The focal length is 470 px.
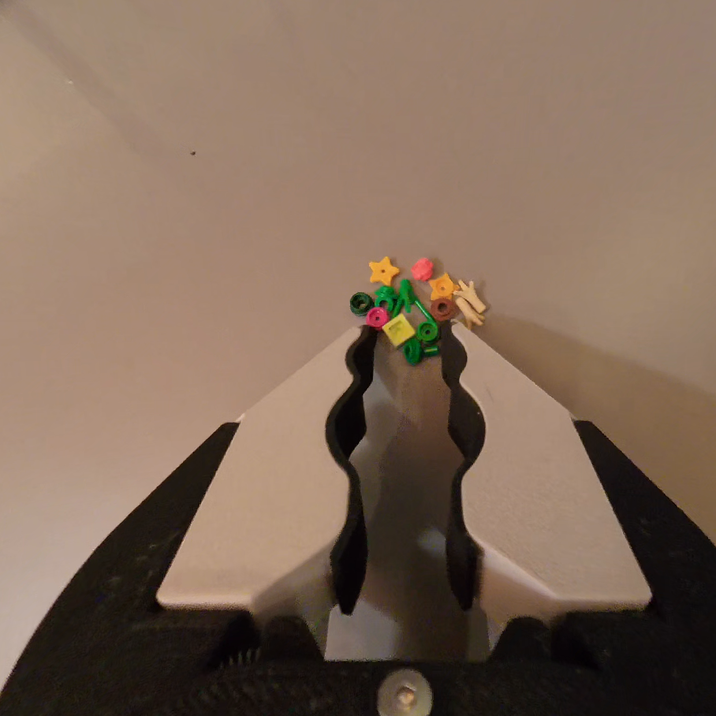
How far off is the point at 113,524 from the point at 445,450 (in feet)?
0.354

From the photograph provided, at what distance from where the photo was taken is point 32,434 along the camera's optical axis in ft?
0.544

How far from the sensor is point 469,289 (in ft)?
0.488

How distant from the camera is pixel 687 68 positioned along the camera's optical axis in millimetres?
157

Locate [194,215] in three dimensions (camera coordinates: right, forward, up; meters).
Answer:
(-0.055, 0.174, 0.049)

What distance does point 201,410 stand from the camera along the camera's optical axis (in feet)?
0.521

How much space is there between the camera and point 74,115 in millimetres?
190

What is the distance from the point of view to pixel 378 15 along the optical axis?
0.591ft

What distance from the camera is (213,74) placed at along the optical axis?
0.185 m

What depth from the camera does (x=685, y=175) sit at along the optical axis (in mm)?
149

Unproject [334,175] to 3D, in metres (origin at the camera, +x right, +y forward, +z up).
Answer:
(-0.006, 0.169, 0.063)

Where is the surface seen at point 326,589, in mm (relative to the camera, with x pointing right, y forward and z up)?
(-4, 68, -35)

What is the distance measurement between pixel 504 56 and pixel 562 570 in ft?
0.579

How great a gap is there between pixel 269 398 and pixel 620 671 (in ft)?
0.267

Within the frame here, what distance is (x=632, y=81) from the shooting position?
159 mm
